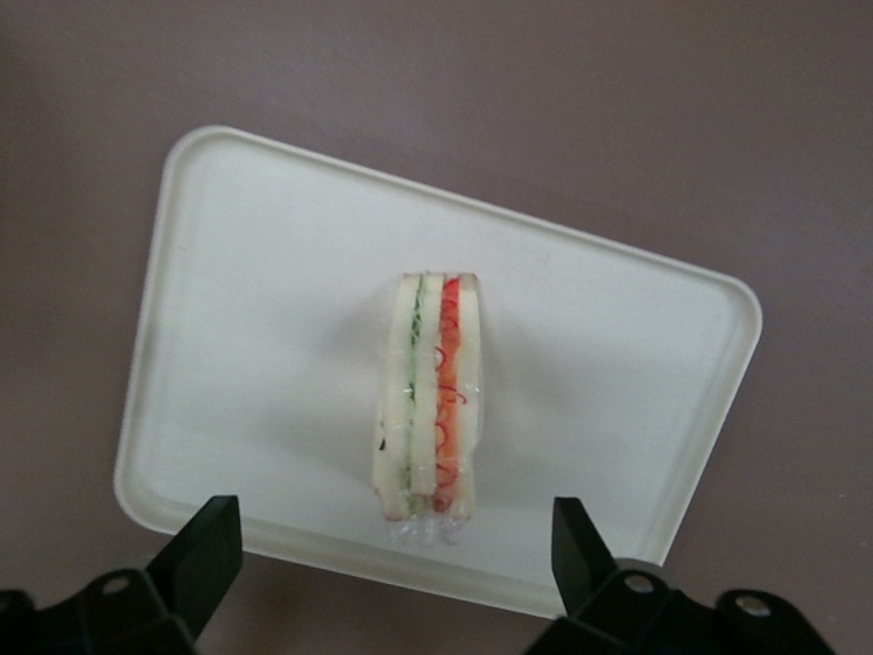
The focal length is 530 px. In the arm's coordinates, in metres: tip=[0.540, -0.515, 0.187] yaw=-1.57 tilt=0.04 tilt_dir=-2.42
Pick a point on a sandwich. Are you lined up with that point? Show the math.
Sandwich: pixel (430, 396)
Going straight down, the gripper lands at: (409, 387)
Error right in the image: about 0.011 m
Error up in the image: about -0.004 m
Image right, in the arm's axes = (cos(yaw), sin(yaw)) = (cos(-1.57), sin(-1.57)) = (0.001, -1.000)
Image up, in the arm's axes = (-sin(yaw), cos(yaw)) = (1.000, 0.001)
Move = error right * image right + error up * image up = 0.011 * (0.001, -1.000) + (-0.004) * (1.000, 0.001) = (-0.004, -0.011) m
Goal = tip + move = (0.540, -0.515) + (-0.004, -0.011) = (0.536, -0.526) m
Distance to move = sqrt((-0.004)^2 + (-0.011)^2) = 0.012 m
Lined up (within 0.02 m)? 0.012 < 0.02, so yes
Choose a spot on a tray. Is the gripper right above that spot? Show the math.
Tray: pixel (261, 343)
Going straight down, the gripper lands at: (409, 387)
Error right in the image: about -0.096 m
Error up in the image: about 0.013 m
Image right, in the arm's axes = (cos(yaw), sin(yaw)) = (cos(-1.57), sin(-1.57)) = (0.001, -1.000)
Image up, in the arm's axes = (-sin(yaw), cos(yaw)) = (1.000, 0.001)
Move = error right * image right + error up * image up = -0.096 * (0.001, -1.000) + 0.013 * (1.000, 0.001) = (0.013, 0.096) m
Goal = tip + move = (0.540, -0.515) + (0.013, 0.096) = (0.553, -0.419) m
Distance to move = sqrt(0.013^2 + 0.096^2) = 0.097 m
Lined up (within 0.02 m)? 0.097 >= 0.02, so no
